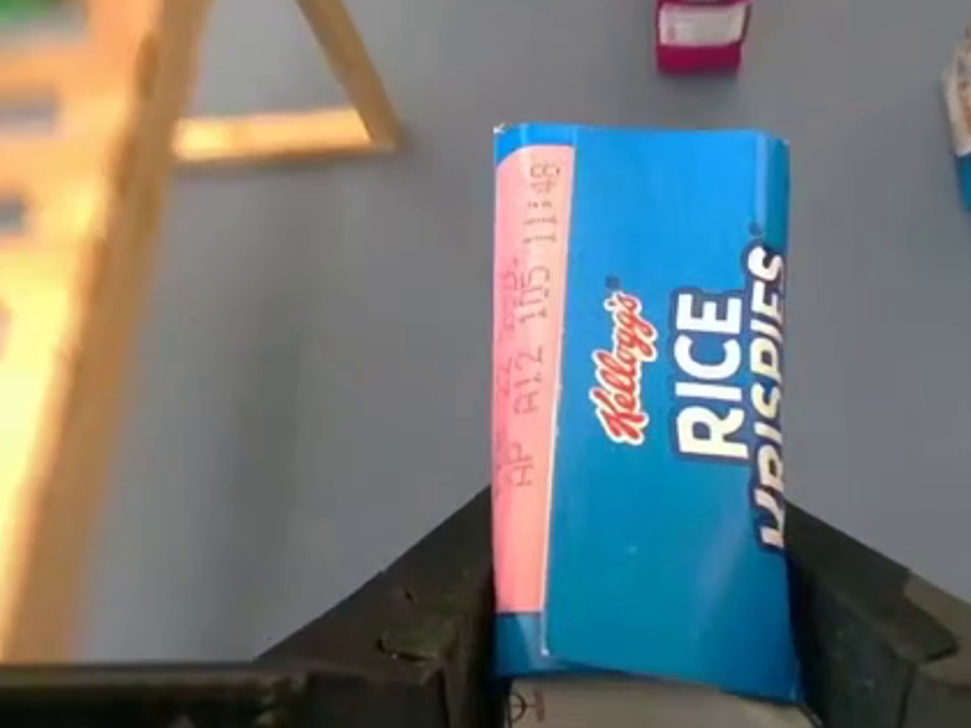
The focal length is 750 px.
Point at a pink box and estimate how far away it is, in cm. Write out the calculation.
Pixel: (717, 24)
Edge pixels: (656, 13), (749, 13)
Apparent size = 749 - 656 = 93 px
Physical size ≈ 3.9 cm
Depth = focal length × physical size / apparent size = 750 × 3.9 / 93 = 31.5 cm
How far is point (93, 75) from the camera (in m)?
0.171
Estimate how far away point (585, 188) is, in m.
0.086
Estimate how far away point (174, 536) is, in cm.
30.5
